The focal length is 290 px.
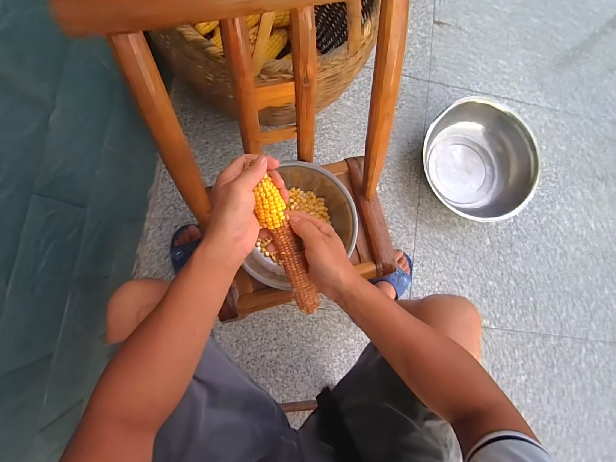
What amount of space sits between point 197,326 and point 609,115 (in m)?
1.553

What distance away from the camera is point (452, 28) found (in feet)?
3.446

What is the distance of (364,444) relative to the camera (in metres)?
0.447

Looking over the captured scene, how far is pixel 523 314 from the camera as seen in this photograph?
96.2 cm

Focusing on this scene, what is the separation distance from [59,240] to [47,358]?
21.8 cm

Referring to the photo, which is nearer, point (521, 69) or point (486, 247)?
point (486, 247)

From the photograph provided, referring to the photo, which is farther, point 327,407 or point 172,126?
point 327,407

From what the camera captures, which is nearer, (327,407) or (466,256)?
(327,407)

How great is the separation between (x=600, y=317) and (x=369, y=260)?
979 mm

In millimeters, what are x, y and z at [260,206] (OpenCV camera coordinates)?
(-62, -33, 383)

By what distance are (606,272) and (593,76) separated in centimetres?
72.6

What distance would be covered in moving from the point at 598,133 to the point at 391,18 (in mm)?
1220

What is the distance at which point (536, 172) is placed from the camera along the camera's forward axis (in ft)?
3.002

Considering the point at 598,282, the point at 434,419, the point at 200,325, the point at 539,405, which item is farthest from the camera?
the point at 598,282

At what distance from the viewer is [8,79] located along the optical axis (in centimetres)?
39.3

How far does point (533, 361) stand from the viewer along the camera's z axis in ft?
3.116

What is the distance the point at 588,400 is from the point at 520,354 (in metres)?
0.256

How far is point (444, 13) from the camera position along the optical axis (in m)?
1.055

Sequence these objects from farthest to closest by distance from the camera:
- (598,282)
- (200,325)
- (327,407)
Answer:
(598,282), (327,407), (200,325)

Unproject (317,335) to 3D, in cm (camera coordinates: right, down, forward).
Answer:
(2.7, 31.0, 86.7)

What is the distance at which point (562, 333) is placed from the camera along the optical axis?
38.16 inches

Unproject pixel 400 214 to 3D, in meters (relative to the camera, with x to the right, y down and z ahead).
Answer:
(0.298, -0.054, 0.943)

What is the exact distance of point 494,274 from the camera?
96.8cm
